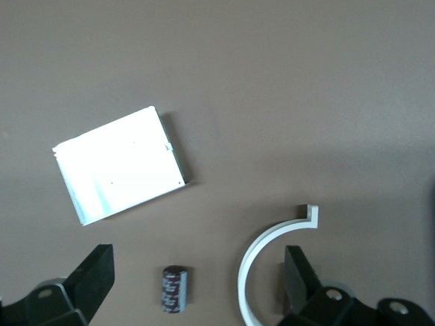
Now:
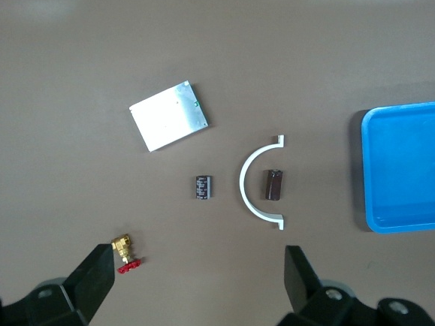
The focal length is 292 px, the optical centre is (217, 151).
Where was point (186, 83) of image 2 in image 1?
[152, 109]
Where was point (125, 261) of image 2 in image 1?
out of view
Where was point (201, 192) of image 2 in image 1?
[170, 301]
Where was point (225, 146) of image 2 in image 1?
[216, 219]
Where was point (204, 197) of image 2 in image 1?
[174, 309]
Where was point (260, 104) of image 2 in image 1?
[278, 150]
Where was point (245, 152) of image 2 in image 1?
[250, 229]
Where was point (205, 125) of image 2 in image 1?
[182, 182]
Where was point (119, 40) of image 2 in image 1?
[53, 38]
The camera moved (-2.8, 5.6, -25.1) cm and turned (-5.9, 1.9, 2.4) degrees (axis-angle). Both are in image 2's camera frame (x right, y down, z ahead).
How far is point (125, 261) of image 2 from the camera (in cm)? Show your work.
In image 1: out of view, so can't triangulate
Estimated depth ≈ 62.7 cm
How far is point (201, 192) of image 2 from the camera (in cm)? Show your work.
In image 1: (170, 301)
Lens distortion: small
Corrected for the turn = (170, 301) rotated by (5.9, -1.9, -2.4) degrees = (168, 267)
Shift in y = 267 − 192 = 75 px
Pixels from centre = 267 − 151 = 116 px
Depth = (focal length × move down − pixels from centre × move ahead) ÷ shift = (292 × 5.6 − 116 × (-25.1)) ÷ 75 = (1635.2 − (-2911.6)) ÷ 75 = 4546.8 ÷ 75 = 60.6 cm
